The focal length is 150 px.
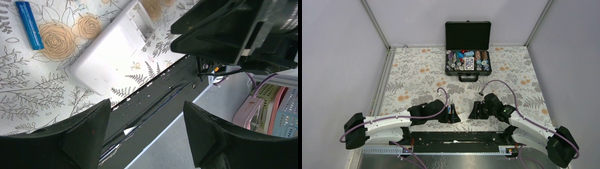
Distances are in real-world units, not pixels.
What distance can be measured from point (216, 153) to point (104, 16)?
0.627 feet

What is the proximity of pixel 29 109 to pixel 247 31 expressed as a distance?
0.243 metres

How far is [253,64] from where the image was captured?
1.032 ft

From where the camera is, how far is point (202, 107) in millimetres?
423

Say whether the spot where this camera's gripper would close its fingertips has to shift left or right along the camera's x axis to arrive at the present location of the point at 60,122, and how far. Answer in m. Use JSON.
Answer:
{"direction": "left", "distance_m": 0.051}

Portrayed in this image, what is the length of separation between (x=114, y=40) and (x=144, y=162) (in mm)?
249

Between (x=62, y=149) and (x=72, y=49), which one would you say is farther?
(x=72, y=49)

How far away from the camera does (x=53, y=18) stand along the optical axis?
0.158 metres

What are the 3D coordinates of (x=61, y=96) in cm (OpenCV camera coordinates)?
(-10.7, 1.2, 18.1)

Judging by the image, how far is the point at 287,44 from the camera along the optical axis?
0.273 metres

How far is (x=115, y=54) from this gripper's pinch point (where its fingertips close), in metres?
0.086

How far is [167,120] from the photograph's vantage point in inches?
12.94

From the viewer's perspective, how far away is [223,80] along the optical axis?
459mm

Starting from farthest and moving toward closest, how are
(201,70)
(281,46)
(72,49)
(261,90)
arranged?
1. (261,90)
2. (201,70)
3. (281,46)
4. (72,49)

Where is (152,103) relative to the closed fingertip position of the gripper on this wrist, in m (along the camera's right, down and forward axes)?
(0.009, 0.014, 0.140)

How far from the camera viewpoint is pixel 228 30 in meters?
0.160

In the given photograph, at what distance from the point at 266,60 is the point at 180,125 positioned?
22.5cm

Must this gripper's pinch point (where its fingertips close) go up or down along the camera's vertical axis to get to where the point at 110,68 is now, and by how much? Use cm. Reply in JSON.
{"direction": "up", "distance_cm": 4.2}

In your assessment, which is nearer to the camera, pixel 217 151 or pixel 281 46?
pixel 217 151

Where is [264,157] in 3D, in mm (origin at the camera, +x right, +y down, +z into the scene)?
(39, 24, 50)

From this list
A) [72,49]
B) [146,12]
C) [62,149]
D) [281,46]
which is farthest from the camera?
[281,46]

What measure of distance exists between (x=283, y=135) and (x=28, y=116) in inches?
35.63

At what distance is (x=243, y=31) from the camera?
154mm

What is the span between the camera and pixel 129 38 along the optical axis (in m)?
0.203

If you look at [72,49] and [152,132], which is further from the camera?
[152,132]

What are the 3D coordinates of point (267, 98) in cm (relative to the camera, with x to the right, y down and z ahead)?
(52.8, 5.5, 66.7)

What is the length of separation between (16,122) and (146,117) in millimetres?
185
